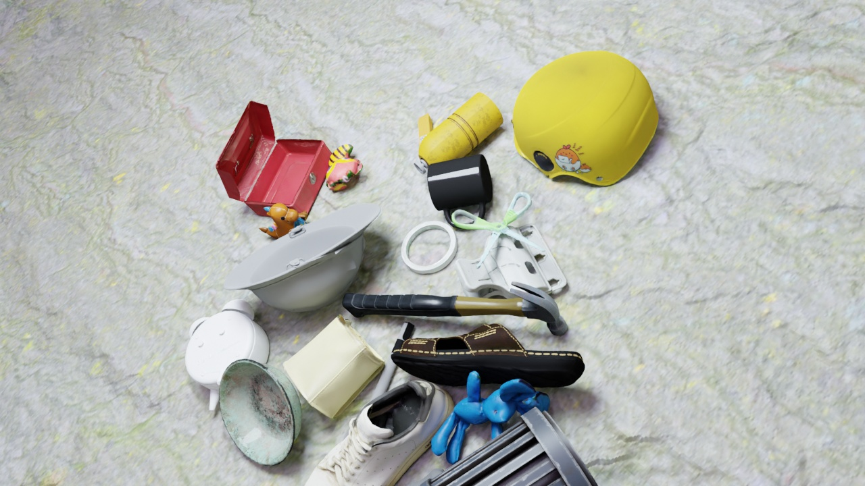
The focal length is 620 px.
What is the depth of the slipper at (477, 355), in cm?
81.9
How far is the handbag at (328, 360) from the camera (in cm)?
91.1
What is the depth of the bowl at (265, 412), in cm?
89.4
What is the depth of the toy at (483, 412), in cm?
78.5
